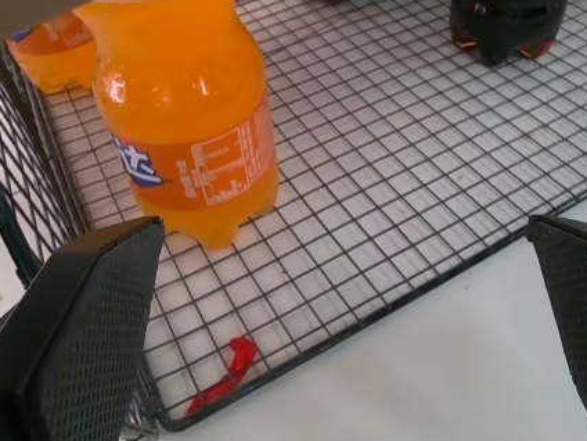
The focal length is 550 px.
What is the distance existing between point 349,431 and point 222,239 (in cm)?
9.3

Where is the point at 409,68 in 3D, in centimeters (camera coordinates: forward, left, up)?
(30.5, -6.6, 8.6)

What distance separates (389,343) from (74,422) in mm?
152

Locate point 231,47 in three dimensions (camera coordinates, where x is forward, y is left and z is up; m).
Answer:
(0.181, 0.021, 0.058)

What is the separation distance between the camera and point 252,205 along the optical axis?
0.227 metres

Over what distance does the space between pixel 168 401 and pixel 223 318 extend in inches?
1.45

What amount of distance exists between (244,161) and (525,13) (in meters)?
0.171

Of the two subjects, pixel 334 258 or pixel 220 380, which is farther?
pixel 334 258

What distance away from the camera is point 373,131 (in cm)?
27.6

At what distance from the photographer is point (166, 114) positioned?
0.182 m

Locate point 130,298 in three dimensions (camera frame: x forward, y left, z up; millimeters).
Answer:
(89, 26, -12)

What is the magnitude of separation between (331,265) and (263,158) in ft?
0.173

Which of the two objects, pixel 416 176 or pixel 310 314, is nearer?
pixel 310 314

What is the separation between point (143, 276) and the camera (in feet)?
0.314

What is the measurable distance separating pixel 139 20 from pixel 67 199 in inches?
5.14

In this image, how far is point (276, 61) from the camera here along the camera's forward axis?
321 millimetres

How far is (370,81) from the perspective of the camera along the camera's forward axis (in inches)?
11.87

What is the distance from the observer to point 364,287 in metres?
0.221

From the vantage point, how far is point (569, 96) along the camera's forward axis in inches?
10.97

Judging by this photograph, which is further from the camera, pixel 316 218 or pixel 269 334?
pixel 316 218

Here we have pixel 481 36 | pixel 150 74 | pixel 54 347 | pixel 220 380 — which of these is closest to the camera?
pixel 54 347

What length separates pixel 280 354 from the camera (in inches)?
8.14

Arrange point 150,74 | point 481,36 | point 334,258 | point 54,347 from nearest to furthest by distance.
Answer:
point 54,347
point 150,74
point 334,258
point 481,36
